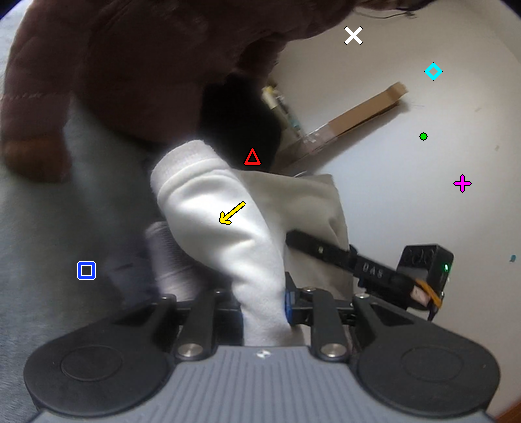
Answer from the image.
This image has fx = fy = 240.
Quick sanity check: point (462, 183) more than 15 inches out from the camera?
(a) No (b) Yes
(b) Yes
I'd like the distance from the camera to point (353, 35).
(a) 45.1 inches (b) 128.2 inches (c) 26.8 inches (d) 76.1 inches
(a) 45.1 inches
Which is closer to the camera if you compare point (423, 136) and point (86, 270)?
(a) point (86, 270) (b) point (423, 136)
(a) point (86, 270)
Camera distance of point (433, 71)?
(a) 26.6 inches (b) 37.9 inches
(b) 37.9 inches
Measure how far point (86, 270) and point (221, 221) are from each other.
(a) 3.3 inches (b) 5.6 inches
(b) 5.6 inches
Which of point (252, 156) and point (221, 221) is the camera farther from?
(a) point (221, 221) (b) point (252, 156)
(b) point (252, 156)
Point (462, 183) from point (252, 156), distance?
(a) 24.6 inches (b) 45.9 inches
(b) 45.9 inches
